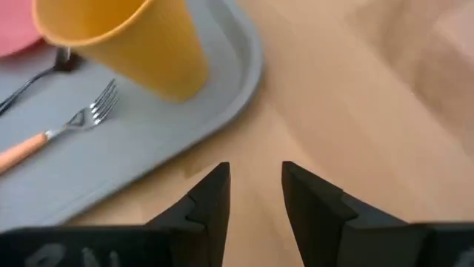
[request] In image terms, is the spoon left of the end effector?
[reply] yes
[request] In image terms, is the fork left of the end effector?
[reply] yes
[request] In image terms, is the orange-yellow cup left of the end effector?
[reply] yes
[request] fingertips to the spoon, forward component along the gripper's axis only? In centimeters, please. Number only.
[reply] 16.3
